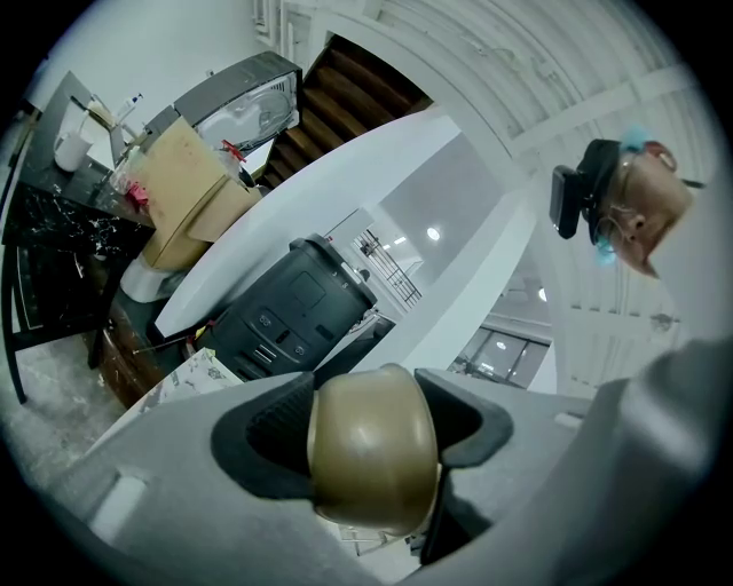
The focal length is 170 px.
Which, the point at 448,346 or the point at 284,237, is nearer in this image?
the point at 448,346

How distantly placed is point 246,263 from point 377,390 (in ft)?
3.34

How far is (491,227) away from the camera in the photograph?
870mm

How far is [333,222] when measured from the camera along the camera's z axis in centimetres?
181.0

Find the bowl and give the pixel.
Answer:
(373, 470)

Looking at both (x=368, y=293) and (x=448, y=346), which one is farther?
(x=368, y=293)

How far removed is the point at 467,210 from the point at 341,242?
174.65 inches

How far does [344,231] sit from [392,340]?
1713 millimetres

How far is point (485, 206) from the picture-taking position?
402.0 cm

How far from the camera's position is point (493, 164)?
96.9 cm

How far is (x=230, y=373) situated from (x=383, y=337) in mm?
863

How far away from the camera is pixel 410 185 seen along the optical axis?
4700mm

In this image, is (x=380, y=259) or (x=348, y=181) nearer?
(x=348, y=181)

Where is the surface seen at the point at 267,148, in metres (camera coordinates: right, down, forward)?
(-1.371, -1.967, 1.805)

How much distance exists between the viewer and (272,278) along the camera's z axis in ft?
2.56

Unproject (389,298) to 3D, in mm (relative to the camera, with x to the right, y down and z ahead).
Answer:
(846, 320, 6045)

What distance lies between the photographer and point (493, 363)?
500.0 cm

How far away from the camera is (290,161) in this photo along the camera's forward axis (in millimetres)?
1898
